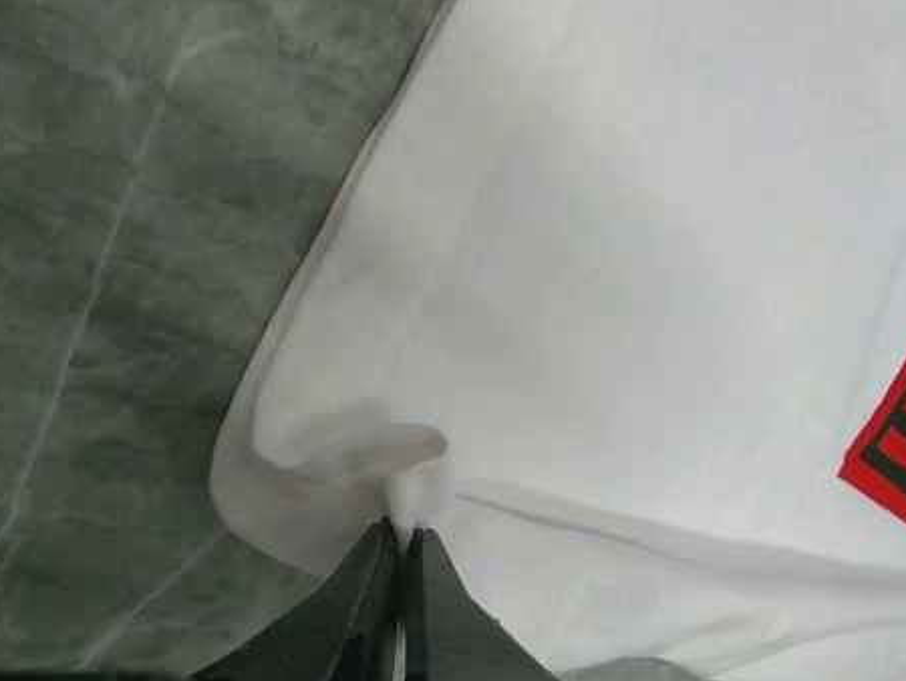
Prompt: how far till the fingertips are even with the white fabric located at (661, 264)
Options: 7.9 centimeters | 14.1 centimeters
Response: 7.9 centimeters

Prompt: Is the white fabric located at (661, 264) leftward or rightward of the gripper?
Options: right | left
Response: right

